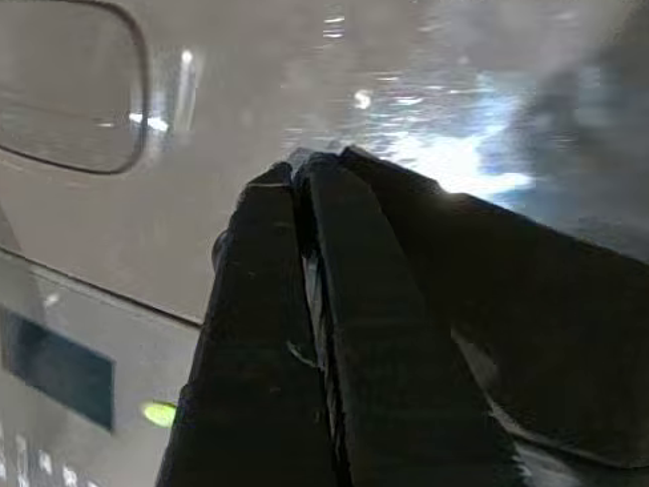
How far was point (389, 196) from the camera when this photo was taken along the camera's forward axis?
13.0 cm

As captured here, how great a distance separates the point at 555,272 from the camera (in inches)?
4.71

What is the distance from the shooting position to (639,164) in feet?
0.364

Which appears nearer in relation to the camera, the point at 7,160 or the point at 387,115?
the point at 387,115

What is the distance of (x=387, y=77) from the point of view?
127 millimetres

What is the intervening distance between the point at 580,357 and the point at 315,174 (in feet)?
0.149

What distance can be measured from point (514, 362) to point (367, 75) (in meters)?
0.047

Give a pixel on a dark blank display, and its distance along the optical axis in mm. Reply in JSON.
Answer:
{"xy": [55, 367], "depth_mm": 187}

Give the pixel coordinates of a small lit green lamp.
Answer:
(160,413)

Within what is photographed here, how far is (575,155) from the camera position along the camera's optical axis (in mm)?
115

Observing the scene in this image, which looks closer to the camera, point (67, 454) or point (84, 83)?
point (84, 83)

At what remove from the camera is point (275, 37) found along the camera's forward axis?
0.450 ft

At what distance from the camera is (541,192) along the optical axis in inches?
4.66

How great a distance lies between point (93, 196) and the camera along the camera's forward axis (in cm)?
16.9

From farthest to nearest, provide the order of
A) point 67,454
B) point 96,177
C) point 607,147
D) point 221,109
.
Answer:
point 67,454 > point 96,177 > point 221,109 > point 607,147

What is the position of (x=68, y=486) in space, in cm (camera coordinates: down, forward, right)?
(5.6, 19.3, -5.9)

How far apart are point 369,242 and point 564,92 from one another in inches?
1.26

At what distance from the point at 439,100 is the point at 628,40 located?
1.03 inches

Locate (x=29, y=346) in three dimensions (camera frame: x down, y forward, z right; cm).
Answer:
(2.4, 19.2, -6.8)
